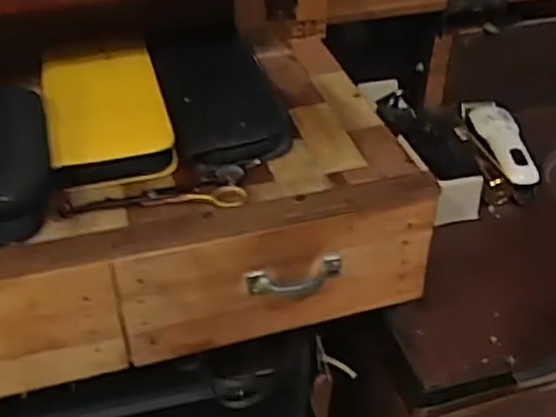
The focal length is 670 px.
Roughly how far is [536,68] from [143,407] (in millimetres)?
632

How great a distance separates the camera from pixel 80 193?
508 mm

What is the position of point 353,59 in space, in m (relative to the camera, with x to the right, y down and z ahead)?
(0.092, -0.181, 0.803)

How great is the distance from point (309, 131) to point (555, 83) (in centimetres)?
47.0

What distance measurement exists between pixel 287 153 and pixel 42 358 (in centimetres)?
24.2

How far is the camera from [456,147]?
763mm

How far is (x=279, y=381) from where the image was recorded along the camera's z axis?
2.137 feet

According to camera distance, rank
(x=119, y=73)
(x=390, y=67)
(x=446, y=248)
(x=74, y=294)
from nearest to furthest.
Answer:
(x=74, y=294), (x=119, y=73), (x=446, y=248), (x=390, y=67)

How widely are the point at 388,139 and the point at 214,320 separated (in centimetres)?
20.6

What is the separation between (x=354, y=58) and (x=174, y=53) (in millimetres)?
259

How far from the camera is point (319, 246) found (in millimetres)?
494

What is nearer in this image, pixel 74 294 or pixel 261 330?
pixel 74 294

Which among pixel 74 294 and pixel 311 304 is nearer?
pixel 74 294

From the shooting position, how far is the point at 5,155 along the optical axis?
46.8 centimetres

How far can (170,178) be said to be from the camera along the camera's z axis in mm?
524

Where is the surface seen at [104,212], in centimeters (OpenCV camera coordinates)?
(-12.7, 0.3, 48.6)

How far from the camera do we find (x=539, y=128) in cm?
91.4

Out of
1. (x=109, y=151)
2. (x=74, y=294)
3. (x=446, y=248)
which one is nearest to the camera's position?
(x=74, y=294)

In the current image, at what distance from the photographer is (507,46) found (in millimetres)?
823

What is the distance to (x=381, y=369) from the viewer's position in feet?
2.71

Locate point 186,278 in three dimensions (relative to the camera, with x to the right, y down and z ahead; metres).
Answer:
(-0.065, 0.050, 0.475)

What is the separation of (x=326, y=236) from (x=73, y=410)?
0.995 ft

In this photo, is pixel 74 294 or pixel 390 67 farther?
pixel 390 67
